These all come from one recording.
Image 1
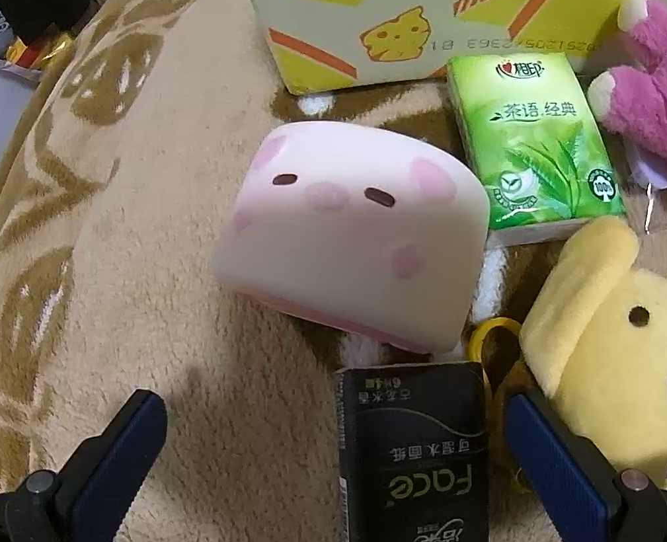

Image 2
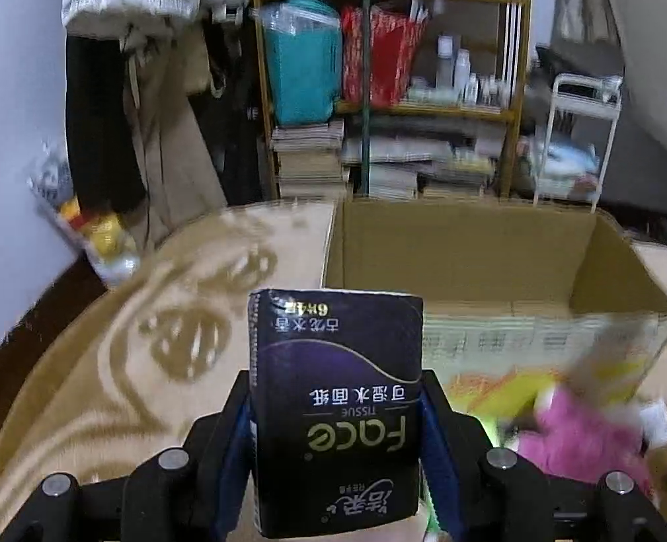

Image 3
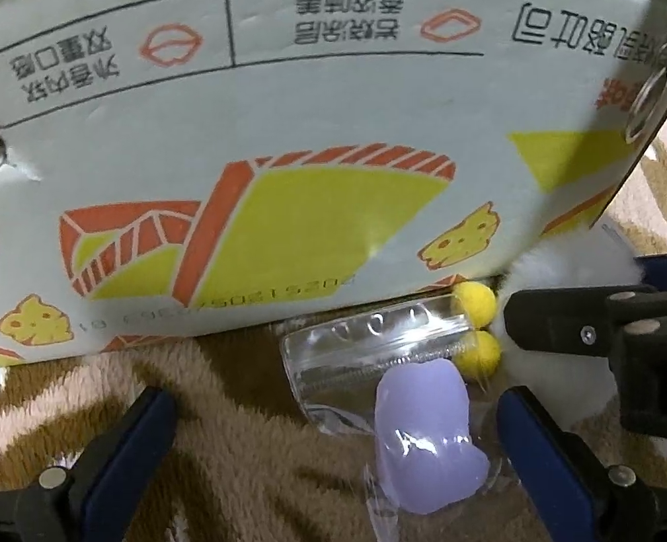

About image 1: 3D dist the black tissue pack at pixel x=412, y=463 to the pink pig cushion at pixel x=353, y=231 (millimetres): 66
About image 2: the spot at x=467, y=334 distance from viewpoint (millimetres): 209
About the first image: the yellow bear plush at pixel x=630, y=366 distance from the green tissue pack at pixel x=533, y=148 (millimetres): 77
